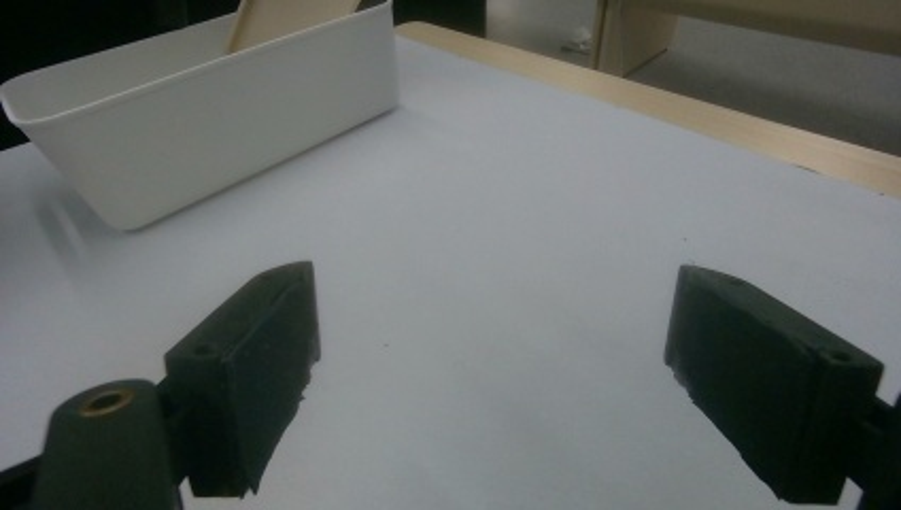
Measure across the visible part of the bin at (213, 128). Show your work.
True size ~ 25.7 cm
Edge pixels: (50, 161), (392, 46)
Size in pixels = sqrt((392 - 50)**2 + (161 - 46)**2) = 361 px
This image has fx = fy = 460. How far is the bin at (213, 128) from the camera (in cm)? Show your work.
Depth = focal length * true size / size in pixels = 460 * 25.7 / 361 = 32.7 cm
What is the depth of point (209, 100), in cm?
31.9
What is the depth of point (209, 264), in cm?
30.5
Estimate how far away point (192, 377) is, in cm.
6.3
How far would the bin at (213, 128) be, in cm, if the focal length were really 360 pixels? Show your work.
Depth = focal length * true size / size in pixels = 360 * 25.7 / 361 = 25.6 cm
